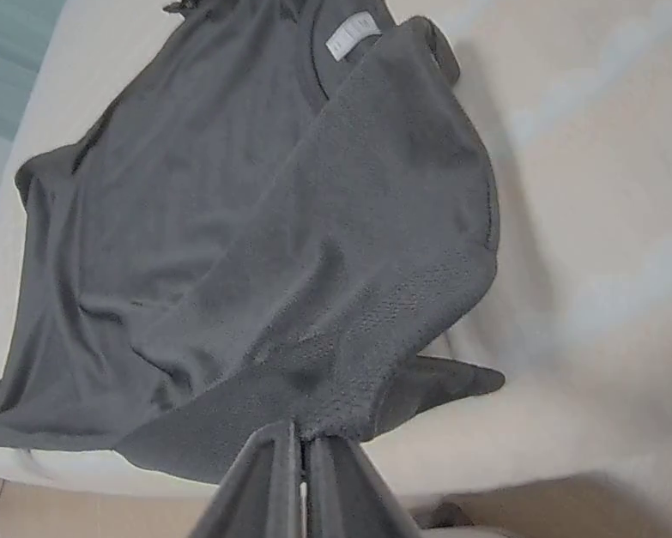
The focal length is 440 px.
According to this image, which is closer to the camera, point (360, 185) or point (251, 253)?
point (360, 185)

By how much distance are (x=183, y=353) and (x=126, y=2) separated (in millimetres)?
661

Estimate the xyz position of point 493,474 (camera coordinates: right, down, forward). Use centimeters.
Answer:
(6.6, 8.6, 17.6)

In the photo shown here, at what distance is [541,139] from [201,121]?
24.3cm

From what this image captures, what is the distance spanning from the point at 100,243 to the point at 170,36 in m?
0.220

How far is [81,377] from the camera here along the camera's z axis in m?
0.337

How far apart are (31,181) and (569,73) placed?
615mm

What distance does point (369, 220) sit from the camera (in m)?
0.190

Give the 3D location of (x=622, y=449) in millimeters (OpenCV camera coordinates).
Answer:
(108, 70, 150)

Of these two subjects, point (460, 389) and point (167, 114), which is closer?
point (460, 389)

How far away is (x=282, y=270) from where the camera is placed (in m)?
0.214

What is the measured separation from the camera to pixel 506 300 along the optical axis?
0.160 metres

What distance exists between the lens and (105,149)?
1.441ft

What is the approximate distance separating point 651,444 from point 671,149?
0.345 feet

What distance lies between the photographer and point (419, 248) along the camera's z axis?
17.4cm

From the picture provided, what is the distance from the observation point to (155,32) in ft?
1.490

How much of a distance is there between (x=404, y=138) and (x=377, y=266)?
0.054 metres

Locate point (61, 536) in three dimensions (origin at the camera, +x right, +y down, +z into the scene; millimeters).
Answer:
(-961, 1014, 1340)

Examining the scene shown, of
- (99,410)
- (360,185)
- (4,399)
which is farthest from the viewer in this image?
(4,399)

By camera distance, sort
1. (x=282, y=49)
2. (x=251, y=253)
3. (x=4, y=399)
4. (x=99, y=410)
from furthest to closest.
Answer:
(x=4, y=399) > (x=99, y=410) > (x=282, y=49) > (x=251, y=253)

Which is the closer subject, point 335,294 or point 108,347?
point 335,294

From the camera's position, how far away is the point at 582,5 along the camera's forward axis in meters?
0.156

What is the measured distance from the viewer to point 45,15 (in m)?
1.521
